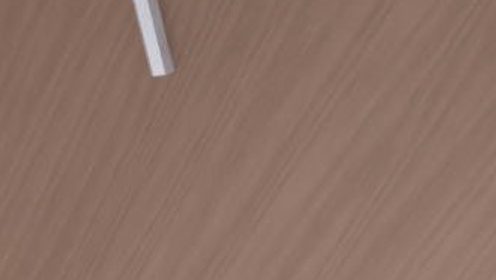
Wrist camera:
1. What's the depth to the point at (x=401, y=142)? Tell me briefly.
Around 20 cm.
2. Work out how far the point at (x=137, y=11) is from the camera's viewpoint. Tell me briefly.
About 20 cm from the camera.
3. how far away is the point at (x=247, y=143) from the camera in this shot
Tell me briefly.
I'd say 21 cm.
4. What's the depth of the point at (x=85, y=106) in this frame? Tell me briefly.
Approximately 21 cm.
